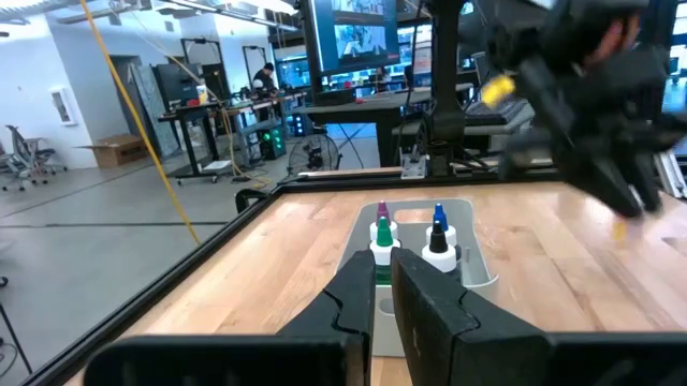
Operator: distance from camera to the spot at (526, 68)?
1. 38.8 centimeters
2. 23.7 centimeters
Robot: 1. 38.8 centimeters
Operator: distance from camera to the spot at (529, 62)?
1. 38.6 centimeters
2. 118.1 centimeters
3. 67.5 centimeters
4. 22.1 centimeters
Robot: 1. 38.6 centimeters
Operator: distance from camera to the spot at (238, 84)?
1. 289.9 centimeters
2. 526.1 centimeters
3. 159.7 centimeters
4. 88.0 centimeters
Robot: 2. 526.1 centimeters
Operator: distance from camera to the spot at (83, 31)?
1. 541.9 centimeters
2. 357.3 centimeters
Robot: 1. 541.9 centimeters
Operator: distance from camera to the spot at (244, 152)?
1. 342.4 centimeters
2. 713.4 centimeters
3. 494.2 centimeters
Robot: 3. 494.2 centimeters
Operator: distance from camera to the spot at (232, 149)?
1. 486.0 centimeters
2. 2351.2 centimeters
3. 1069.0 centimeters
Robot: 1. 486.0 centimeters
